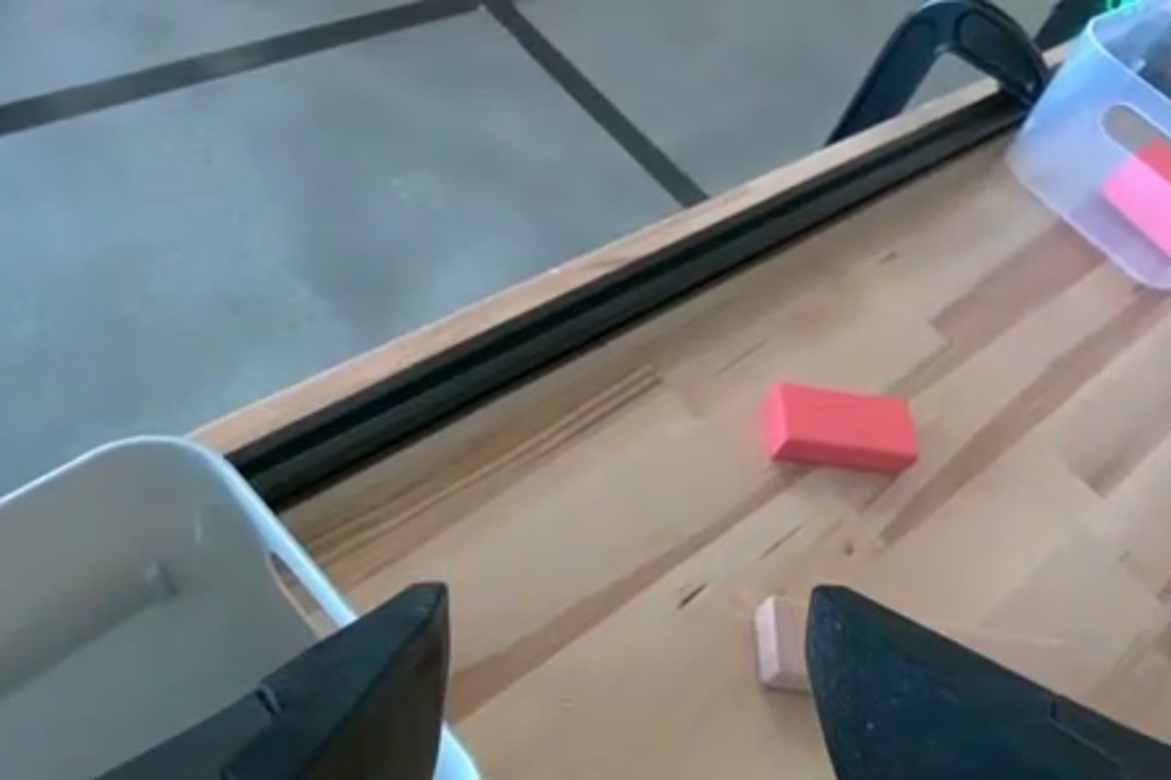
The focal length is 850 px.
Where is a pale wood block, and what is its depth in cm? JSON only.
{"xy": [778, 621], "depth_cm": 31.0}
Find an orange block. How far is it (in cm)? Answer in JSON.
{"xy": [830, 429], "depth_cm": 35.4}
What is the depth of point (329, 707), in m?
0.071
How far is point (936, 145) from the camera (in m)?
0.485
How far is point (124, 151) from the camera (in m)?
1.470
